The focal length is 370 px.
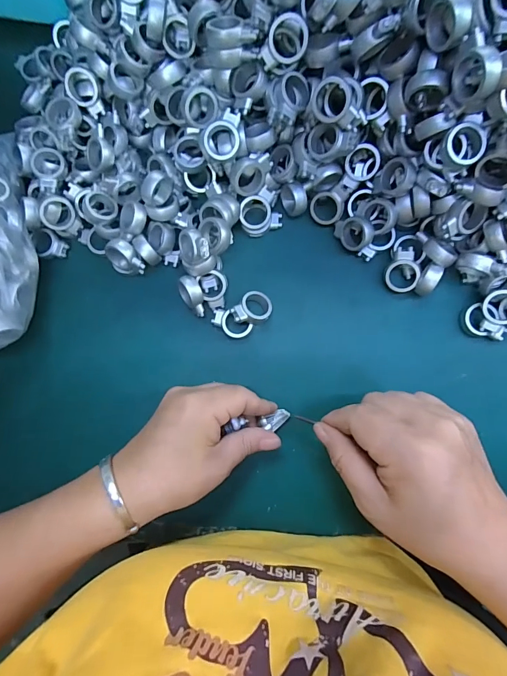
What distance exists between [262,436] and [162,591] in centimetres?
11.5

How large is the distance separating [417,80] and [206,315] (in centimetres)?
21.4

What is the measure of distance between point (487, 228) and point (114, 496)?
308mm

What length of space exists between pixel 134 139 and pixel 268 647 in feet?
1.154

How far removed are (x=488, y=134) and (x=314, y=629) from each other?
305 mm

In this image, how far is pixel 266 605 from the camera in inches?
7.25

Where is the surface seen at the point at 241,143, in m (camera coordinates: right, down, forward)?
(-0.009, -0.142, 0.270)

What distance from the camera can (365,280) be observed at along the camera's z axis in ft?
0.987

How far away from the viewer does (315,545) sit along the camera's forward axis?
26.3 cm

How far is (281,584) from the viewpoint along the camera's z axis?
196 millimetres

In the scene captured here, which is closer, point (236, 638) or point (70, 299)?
point (236, 638)

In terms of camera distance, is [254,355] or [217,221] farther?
[254,355]

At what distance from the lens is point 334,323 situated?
0.300m

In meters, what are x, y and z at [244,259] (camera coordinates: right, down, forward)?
(-0.008, -0.065, 0.309)

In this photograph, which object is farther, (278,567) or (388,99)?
(388,99)

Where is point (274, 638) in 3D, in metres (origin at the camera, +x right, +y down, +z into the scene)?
(0.010, 0.140, 0.171)

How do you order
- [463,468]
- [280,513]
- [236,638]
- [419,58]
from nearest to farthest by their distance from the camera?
1. [236,638]
2. [463,468]
3. [419,58]
4. [280,513]

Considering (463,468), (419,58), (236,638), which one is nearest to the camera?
(236,638)

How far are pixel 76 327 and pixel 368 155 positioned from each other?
0.275 metres

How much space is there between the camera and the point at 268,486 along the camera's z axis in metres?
0.293

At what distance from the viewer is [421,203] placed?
270mm

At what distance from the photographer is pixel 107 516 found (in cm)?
22.1

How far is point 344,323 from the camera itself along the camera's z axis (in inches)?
11.75
